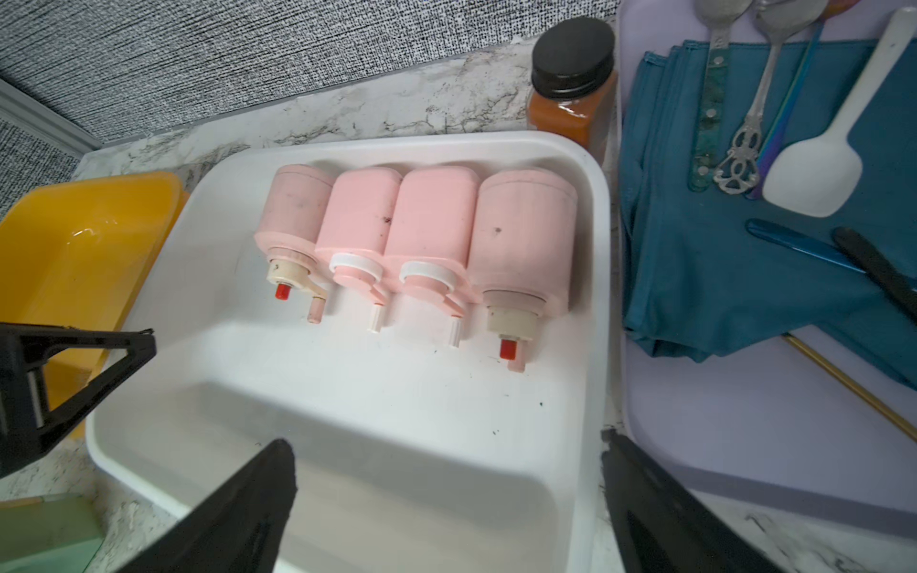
Query: How far to the side of the end effector does the blue cloth @ column 718, row 249 lie in mm? Tell me briefly.
Result: Looks like 161 mm right.
Query: Should the hand be moved left or right to match up with the black-lidded spice jar @ column 570, row 85? Tell me briefly.
Result: Right, that's it.
Query: find the forward offset of the blue cloth @ column 718, row 249 from the fingertips along the tool axis
(Unit: mm) Tell me briefly.
Result: About 117 mm, forward only.
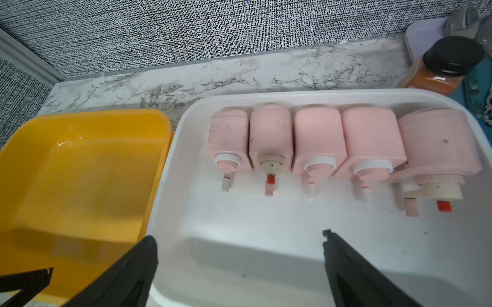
Query: How far to the side of the end effector does the white tray @ column 266, row 226 lie in mm? Tell me briefly.
Result: Looks like 37 mm right.
Query: find the forward offset of the white tray @ column 266, row 226 from the fingertips along the tool axis
(Unit: mm) Tell me briefly.
Result: About 112 mm, forward only.
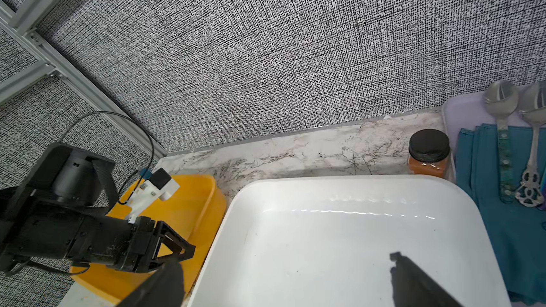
Query: How far to the side of the end effector does the white box @ column 352, row 246 lie in mm? Tell me briefly.
Result: Looks like 102 mm right.
Query: find the forward offset of the brown-lidded spice jar @ column 429, row 154 from the fingertips along the tool axis
(Unit: mm) Tell me briefly.
Result: About 171 mm, forward only.
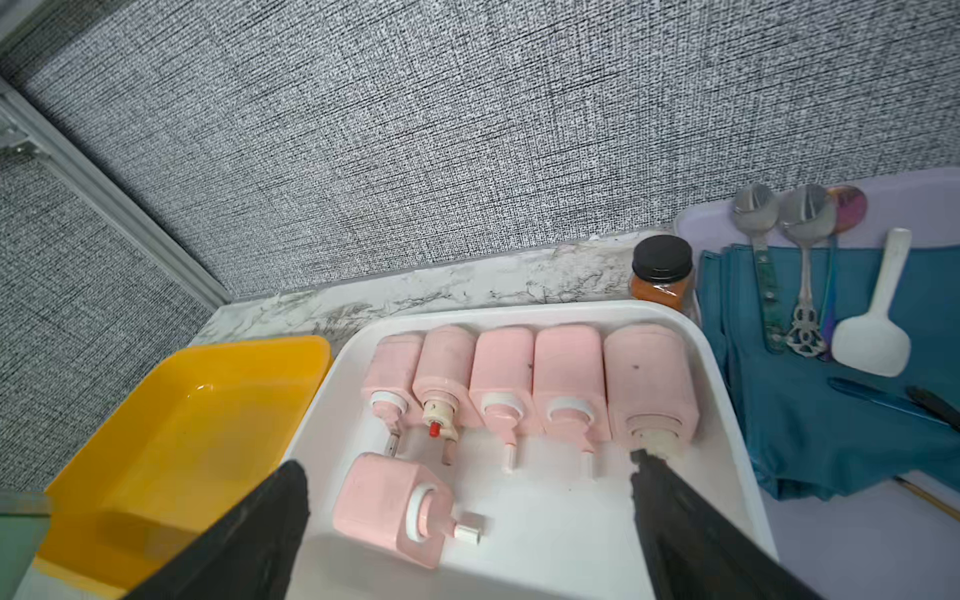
Query: How far to the side of the end effector does the blue cloth @ column 831, row 415 lie in mm? Tell me briefly.
Result: Looks like 252 mm right.
Query: find the forward offset of the blue cloth @ column 831, row 415 from the fingertips along the tool axis
(Unit: mm) Tell me briefly.
Result: About 113 mm, forward only.
